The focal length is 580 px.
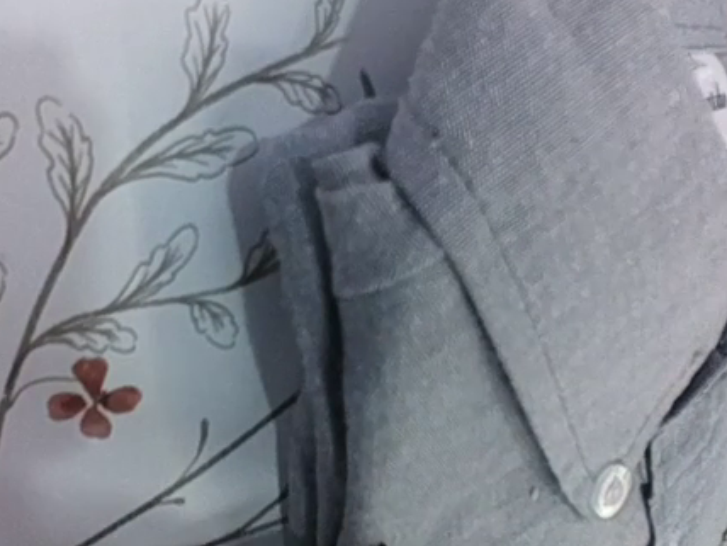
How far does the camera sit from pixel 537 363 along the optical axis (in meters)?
0.086

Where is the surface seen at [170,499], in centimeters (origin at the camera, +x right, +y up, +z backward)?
(-2.9, -3.5, -8.2)

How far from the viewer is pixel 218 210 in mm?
76

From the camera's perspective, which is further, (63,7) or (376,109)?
(376,109)

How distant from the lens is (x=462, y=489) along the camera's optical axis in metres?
0.093

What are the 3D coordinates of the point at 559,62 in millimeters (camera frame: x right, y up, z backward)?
(27, 29, -74)

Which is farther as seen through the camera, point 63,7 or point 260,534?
point 260,534

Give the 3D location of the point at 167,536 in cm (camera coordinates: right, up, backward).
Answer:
(-3.1, -4.3, -8.3)

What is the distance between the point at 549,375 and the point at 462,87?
4.7 centimetres

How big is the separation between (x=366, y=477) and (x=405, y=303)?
2.7cm

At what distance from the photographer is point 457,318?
0.079 meters

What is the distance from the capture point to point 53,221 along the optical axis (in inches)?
2.50

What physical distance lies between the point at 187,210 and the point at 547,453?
0.239ft

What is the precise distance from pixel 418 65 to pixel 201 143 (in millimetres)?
30

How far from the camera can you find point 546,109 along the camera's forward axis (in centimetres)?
7.4

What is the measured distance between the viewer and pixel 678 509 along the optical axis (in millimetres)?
157

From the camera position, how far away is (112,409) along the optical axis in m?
0.073

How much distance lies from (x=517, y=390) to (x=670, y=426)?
8.2 cm

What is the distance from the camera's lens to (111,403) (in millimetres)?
73

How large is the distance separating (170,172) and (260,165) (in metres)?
0.013

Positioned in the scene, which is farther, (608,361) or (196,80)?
(608,361)
